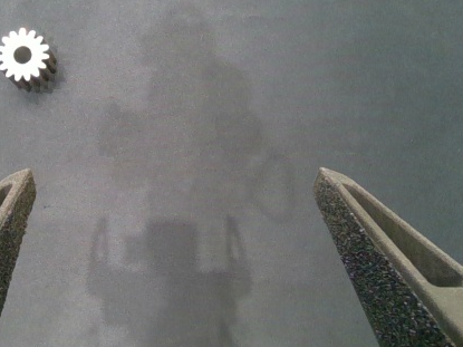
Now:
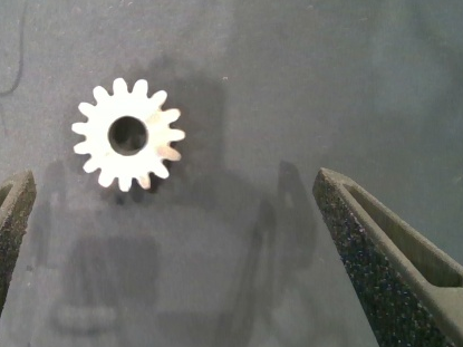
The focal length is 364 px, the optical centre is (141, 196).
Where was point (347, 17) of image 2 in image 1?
out of view
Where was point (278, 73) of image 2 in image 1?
[93, 18]
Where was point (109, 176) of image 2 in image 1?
[19, 75]
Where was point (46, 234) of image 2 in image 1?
[2, 136]
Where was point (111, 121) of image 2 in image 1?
[13, 50]
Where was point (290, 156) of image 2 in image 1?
[115, 54]
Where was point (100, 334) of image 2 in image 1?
[47, 187]
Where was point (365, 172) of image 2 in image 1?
[155, 49]
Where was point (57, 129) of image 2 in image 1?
out of view
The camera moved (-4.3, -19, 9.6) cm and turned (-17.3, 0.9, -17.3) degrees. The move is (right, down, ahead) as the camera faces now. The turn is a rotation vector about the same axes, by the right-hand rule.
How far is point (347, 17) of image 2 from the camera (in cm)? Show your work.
Match in image 1: out of view, so can't triangulate
Depth ≈ 14.6 cm
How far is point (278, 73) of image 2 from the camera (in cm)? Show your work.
Match in image 1: (93, 18)
Lens distortion: small
Without the rotation = (93, 18) rotated by (17.3, -0.9, 17.3) degrees = (163, -156)
Shift in y = -156 − 73 = -229 px
Pixels from centre = -156 − 196 = -352 px
Depth = (focal length × move down − pixels from centre × move ahead) / shift = (364 × (-19) − (-352) × 9.6) / (-229) = (-6916 − (-3379.2)) / (-229) = -3536.8 / (-229) = 15.4 cm
